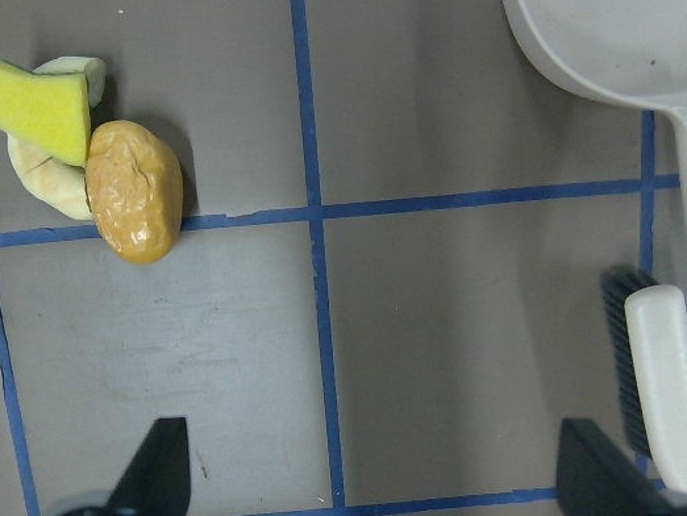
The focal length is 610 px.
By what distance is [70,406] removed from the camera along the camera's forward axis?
44.3cm

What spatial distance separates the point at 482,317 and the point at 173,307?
0.227m

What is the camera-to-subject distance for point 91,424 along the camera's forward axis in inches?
17.55

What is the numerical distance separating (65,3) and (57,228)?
15.4cm

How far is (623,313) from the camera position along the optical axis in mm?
449

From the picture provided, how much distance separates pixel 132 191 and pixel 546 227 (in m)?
0.289

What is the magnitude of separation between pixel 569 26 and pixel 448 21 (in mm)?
85

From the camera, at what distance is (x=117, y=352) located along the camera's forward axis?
441 mm

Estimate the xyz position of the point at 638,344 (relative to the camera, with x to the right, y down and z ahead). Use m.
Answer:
(0.194, 0.057, 0.406)

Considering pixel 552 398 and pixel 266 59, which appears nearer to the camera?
pixel 266 59

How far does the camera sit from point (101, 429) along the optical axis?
1.465 feet

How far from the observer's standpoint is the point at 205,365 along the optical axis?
17.54 inches

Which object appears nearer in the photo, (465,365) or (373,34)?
(373,34)

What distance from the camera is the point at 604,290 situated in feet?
1.493

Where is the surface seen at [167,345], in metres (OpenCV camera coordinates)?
(-0.129, 0.064, 0.443)

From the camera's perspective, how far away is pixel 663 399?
405 mm

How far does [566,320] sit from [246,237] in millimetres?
243

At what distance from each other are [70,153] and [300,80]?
161 mm

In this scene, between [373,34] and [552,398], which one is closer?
[373,34]

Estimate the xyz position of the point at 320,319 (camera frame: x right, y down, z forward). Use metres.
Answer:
(-0.017, 0.045, 0.446)

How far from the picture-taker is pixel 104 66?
415 millimetres
